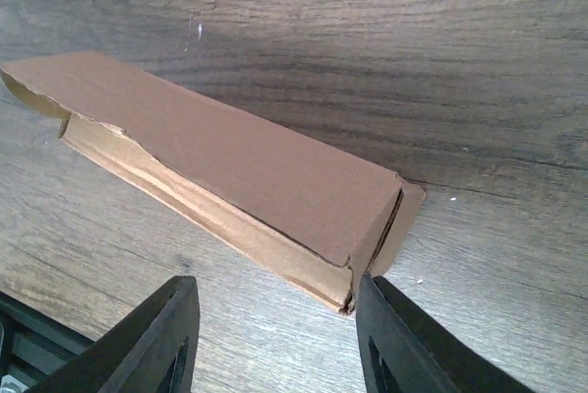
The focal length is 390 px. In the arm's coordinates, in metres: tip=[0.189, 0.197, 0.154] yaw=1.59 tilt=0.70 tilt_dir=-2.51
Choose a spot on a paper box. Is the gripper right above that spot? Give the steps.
Paper box: at (314, 212)
Going straight down, the gripper lands at: (334, 270)
Offset right in the image: about 0.001 m
Offset up in the image: about 0.021 m
Image right, in the arm's axes = (cos(yaw), sin(yaw)) = (cos(1.59), sin(1.59)) = (-0.019, 1.000)
Image up, in the arm's axes = (-sin(yaw), cos(yaw)) = (-1.000, -0.019)
Move = offset right * image right + offset up * image up = 0.001 * (-0.019, 1.000) + 0.021 * (-1.000, -0.019) = (-0.021, 0.001) m
New position = tip + move = (0.189, 0.197) + (-0.021, 0.001) = (0.168, 0.198) m
Distance to move = sqrt((-0.021)^2 + 0.001^2) = 0.021 m
Lined up (within 0.02 m)? 0.021 >= 0.02, so no
